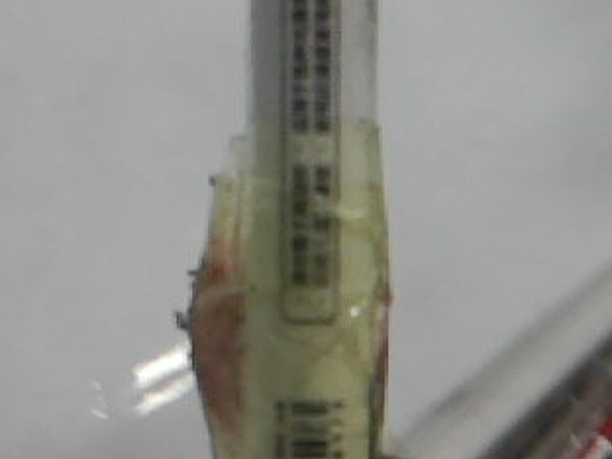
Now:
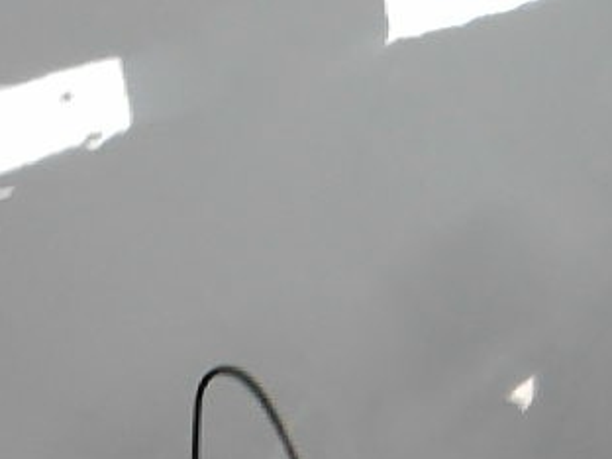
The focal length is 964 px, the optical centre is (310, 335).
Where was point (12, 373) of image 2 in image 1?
out of view
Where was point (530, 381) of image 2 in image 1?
hidden
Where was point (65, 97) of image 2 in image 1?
out of view
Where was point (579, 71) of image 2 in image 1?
out of view
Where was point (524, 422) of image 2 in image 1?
hidden
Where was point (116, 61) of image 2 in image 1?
out of view
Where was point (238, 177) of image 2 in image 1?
out of view
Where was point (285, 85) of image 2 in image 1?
out of view
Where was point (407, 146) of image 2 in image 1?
out of view
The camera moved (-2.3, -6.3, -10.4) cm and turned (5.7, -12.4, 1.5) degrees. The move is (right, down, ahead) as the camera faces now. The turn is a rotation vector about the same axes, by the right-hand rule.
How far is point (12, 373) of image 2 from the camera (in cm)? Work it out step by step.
Match in image 1: out of view, so can't triangulate
Depth ≈ 28.4 cm
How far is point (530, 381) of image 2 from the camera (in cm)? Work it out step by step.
Match in image 1: hidden, so can't triangulate
Depth ≈ 37.6 cm
